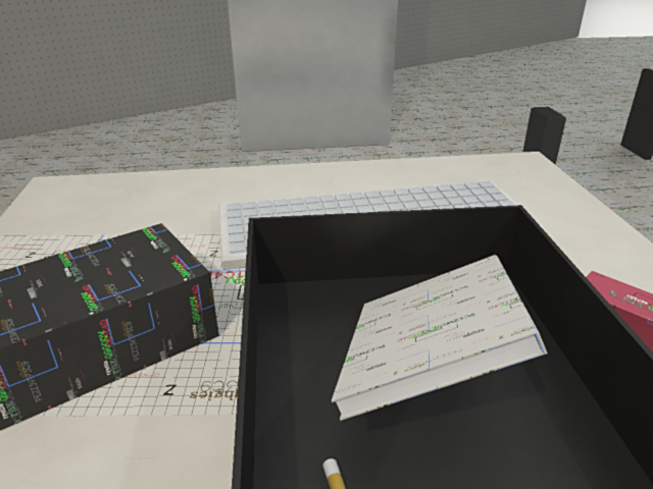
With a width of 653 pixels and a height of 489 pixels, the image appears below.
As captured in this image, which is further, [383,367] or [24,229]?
[24,229]

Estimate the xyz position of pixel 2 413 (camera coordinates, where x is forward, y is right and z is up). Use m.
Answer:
(0.378, -0.227, -0.118)

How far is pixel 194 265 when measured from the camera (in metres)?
0.442

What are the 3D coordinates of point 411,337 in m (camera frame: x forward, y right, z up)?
(0.356, 0.056, -0.061)

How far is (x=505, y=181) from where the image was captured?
0.743 meters

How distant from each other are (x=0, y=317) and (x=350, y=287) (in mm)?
292

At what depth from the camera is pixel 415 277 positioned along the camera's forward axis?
1.773 ft

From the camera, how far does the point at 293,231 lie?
505 millimetres

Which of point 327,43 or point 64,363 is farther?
point 327,43

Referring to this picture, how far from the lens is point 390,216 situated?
0.507 m

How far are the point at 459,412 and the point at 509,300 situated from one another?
101 mm

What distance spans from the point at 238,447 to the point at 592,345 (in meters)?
0.274

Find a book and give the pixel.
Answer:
(436, 337)

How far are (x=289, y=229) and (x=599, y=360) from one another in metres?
0.276

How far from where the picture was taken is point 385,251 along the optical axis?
52.6 cm

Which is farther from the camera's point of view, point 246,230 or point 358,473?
point 246,230

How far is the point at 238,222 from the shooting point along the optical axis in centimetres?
61.1

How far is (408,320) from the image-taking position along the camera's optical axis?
39.2 cm
